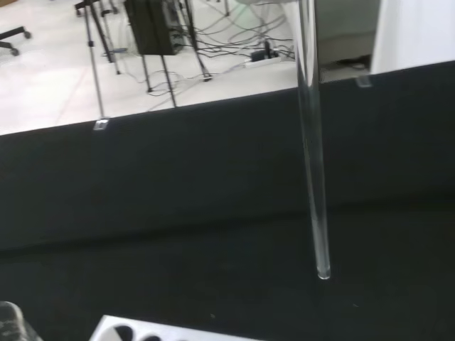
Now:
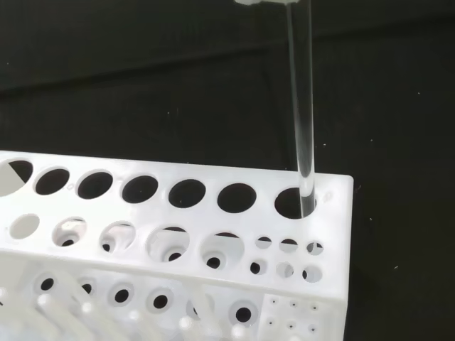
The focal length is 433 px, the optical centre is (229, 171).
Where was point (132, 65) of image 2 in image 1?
[197, 219]
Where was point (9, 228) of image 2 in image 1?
out of view
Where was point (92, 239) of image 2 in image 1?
out of view
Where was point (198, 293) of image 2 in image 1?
out of view
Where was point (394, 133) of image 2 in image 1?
[417, 301]
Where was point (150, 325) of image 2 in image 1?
out of view
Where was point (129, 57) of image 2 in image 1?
[194, 212]
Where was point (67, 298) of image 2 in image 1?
out of view
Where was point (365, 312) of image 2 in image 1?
out of view
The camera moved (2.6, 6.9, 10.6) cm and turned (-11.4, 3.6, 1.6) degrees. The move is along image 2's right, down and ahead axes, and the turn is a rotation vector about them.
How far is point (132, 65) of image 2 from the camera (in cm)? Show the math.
In image 1: (197, 219)
Lens distortion: small
Without the rotation = (197, 219) rotated by (11.4, -3.6, -1.6) degrees = (170, 134)
Shift in y = 134 - 65 = 69 px
Pixels from centre = 134 - 171 = -37 px
Depth = (focal length * move down - pixels from centre * move ahead) / shift = (433 * 6.9 - (-37) * 10.6) / 69 = (2987.7 - (-392.2)) / 69 = 3379.9 / 69 = 49.0 cm
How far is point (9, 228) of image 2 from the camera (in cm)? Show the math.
In image 1: out of view, so can't triangulate
Depth: about 24.5 cm
